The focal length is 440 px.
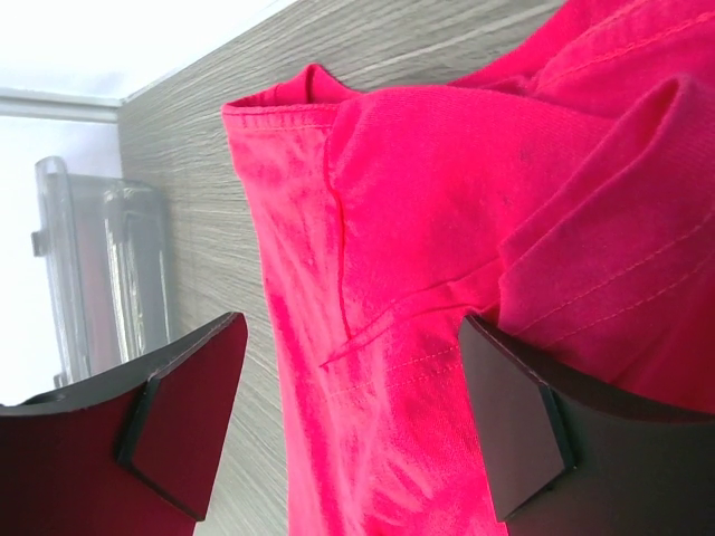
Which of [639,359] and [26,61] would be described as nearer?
[639,359]

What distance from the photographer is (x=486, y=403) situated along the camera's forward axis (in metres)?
0.116

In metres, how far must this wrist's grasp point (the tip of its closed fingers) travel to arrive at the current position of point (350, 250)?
0.034

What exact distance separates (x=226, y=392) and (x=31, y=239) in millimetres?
616

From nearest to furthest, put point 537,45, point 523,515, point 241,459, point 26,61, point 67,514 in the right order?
1. point 67,514
2. point 523,515
3. point 537,45
4. point 241,459
5. point 26,61

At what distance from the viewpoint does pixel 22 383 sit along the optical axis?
60.5 cm

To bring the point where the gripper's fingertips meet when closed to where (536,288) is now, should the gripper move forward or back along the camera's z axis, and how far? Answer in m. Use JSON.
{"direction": "back", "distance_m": 0.034}

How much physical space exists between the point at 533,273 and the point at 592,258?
0.015 metres

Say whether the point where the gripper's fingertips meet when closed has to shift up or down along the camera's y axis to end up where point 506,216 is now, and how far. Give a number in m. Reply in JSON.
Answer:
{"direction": "up", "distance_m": 0.033}

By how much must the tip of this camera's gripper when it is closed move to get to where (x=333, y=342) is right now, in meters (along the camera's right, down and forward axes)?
(-0.009, 0.015, 0.044)

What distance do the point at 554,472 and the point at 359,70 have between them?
162mm

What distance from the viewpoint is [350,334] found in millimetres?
183

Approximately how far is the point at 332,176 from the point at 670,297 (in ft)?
0.391

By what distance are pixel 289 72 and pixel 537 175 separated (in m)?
0.154

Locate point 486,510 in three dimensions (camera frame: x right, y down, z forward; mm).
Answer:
(43, 82, 145)

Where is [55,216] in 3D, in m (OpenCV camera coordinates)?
(-0.405, -0.068, 0.577)

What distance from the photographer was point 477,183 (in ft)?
0.434

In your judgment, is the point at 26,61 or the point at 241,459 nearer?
the point at 241,459

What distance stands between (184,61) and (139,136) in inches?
6.91

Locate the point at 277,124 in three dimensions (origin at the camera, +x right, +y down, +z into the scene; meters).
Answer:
(-0.036, -0.063, 0.192)

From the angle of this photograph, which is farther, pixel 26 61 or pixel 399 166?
pixel 26 61

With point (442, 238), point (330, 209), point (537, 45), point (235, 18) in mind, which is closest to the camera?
point (537, 45)

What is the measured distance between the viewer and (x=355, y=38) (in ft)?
0.594

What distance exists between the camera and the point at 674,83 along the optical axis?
9.3 cm

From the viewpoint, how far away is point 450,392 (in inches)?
6.00

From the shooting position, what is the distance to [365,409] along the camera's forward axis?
0.183 m

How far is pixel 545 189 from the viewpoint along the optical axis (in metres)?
0.117
